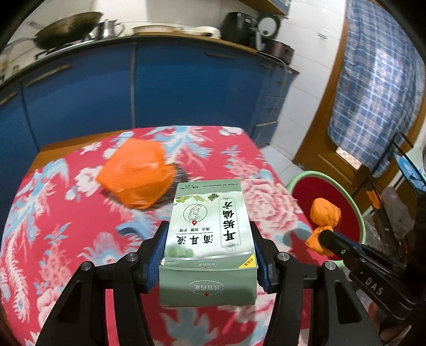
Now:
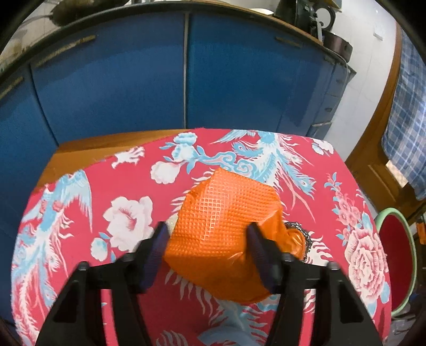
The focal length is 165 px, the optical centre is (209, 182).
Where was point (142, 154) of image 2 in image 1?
[99, 146]
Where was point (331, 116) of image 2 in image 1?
[276, 115]
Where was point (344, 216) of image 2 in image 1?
[236, 170]
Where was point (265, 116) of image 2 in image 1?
[204, 120]
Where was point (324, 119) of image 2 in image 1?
[268, 119]
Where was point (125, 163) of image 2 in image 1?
[89, 151]
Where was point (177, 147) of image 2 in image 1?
[120, 139]
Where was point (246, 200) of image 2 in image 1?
[140, 148]
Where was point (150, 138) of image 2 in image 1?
[105, 137]
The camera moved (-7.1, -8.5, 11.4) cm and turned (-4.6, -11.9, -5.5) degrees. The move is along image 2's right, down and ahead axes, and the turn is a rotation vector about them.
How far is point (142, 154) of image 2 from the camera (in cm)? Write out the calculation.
In image 1: (99, 146)
Lens distortion: too large to triangulate
Depth ≈ 21.3 cm
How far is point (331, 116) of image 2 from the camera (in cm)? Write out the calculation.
In image 1: (276, 115)
Lens distortion: too large to triangulate
Depth ≈ 94.8 cm
